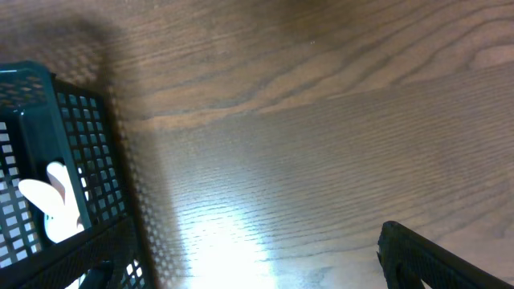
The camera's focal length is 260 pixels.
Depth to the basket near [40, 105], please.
Close to 28.3 cm.
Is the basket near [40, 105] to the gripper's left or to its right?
Left.
